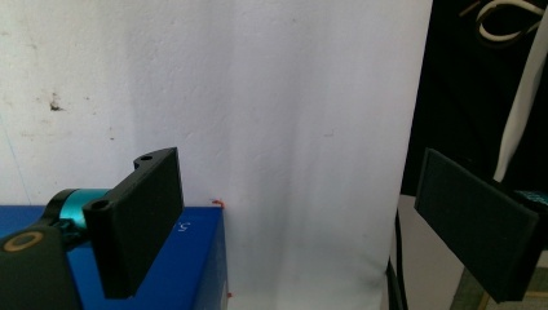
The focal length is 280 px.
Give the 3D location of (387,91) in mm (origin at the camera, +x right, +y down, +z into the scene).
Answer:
(80, -45, 198)

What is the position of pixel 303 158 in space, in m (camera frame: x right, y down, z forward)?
(0.022, 0.002, 0.213)

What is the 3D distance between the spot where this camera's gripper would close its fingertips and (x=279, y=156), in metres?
0.099

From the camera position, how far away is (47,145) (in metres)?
0.207

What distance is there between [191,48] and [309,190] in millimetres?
134

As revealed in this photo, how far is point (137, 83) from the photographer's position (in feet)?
0.635

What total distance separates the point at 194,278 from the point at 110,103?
13.4cm

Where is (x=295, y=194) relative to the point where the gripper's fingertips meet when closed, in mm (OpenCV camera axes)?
(7, 24, 110)

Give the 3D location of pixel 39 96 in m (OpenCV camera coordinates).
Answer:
(-0.165, -0.041, 0.195)

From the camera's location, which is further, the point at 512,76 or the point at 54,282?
the point at 512,76

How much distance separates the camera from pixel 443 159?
8.9cm

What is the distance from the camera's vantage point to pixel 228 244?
238 millimetres

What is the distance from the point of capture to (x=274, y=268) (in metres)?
0.247

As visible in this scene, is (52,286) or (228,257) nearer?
(52,286)

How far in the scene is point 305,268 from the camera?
0.248 m

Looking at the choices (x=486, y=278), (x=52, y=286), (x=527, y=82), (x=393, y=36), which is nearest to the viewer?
(x=52, y=286)

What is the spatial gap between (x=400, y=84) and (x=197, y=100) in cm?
14.3

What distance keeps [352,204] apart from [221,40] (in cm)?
15.8

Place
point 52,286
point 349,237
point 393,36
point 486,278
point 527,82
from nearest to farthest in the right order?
point 52,286 < point 486,278 < point 393,36 < point 349,237 < point 527,82

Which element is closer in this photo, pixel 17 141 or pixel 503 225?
pixel 503 225

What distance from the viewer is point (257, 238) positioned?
0.775ft

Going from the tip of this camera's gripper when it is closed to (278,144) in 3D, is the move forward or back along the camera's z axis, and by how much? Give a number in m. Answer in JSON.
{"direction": "forward", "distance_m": 0.096}

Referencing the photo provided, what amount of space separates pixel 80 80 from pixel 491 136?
380mm

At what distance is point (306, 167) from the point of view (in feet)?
0.708

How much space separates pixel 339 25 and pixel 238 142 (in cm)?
10.6

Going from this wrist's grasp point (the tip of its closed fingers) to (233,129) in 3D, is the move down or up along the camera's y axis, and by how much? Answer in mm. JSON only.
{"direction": "up", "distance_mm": 26}

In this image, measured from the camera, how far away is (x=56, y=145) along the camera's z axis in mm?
207
